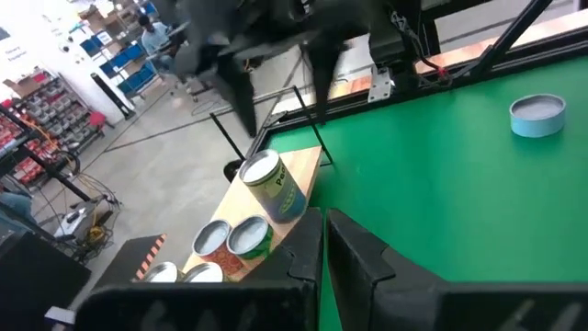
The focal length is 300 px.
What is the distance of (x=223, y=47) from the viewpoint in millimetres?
267

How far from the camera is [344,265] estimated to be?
7.7cm

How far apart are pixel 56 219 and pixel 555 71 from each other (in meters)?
4.03

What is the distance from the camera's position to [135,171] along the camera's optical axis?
11.880ft

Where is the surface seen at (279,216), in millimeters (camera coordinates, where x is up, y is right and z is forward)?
(-73, -26, 451)

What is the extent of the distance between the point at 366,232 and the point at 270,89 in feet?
11.79

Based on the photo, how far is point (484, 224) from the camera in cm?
37.1

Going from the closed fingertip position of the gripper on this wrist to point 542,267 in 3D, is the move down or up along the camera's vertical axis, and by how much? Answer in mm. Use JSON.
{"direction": "down", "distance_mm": 85}

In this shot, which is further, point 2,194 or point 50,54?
point 50,54

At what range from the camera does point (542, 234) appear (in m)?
0.33

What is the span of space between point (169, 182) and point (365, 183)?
2.81m

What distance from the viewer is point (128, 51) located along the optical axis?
5306 millimetres

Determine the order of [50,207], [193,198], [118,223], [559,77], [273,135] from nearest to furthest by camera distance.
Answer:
[559,77]
[273,135]
[193,198]
[118,223]
[50,207]

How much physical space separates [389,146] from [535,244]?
0.915 ft

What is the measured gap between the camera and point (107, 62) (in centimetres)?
518.2

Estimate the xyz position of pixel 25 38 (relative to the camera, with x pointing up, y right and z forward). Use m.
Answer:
(2.015, -4.202, 4.570)

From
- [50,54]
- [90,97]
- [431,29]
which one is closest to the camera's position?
[431,29]

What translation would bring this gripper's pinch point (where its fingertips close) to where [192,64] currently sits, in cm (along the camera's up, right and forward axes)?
(11.4, -10.6, 16.3)

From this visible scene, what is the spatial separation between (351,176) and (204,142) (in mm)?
2997

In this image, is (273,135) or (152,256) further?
(152,256)

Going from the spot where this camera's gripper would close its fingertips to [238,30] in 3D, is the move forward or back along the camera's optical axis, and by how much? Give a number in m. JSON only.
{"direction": "forward", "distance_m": 0.139}

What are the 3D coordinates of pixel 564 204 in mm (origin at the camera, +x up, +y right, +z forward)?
(-43, 315, 346)

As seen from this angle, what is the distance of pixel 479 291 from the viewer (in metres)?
0.04

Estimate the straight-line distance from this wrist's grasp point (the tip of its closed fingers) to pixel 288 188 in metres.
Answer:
0.33

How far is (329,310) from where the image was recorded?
1.243 ft

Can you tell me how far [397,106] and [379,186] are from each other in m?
0.23

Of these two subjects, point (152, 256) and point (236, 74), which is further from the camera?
point (152, 256)
